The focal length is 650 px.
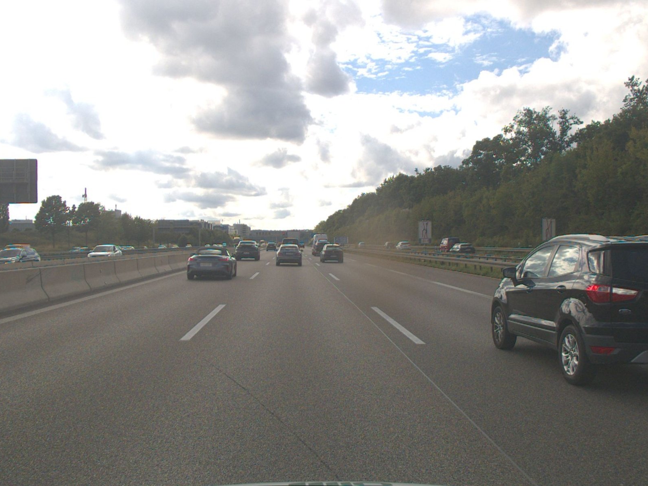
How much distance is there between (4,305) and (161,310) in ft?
11.1

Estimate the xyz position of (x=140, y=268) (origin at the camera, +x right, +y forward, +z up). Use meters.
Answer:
(-7.73, 27.36, -1.03)

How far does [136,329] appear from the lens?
37.9 ft

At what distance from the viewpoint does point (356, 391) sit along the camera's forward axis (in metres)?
6.94

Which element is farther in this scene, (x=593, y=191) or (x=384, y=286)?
(x=593, y=191)

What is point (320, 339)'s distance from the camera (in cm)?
1064

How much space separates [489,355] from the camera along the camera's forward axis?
921cm

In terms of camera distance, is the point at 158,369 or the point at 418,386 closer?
the point at 418,386

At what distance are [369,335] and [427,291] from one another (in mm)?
10458

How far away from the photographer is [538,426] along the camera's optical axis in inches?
224

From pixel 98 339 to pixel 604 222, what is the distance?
5202cm

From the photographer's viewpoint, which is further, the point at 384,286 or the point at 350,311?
the point at 384,286

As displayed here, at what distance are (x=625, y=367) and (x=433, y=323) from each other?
21.4 ft

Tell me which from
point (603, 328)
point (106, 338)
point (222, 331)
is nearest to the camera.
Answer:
point (603, 328)

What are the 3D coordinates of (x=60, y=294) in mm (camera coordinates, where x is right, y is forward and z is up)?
(-7059, 17311, -1303)

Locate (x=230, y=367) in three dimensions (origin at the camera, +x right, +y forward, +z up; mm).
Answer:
(-1171, 8136, -1474)

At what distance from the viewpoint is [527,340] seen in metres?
8.89

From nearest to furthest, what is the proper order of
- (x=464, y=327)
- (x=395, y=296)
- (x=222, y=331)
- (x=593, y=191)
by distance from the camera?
(x=222, y=331) → (x=464, y=327) → (x=395, y=296) → (x=593, y=191)

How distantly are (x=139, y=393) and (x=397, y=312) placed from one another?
29.3 ft

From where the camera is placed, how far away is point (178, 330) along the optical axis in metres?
11.4

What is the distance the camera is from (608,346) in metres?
6.70

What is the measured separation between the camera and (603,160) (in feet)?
190

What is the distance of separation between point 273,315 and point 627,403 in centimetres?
860
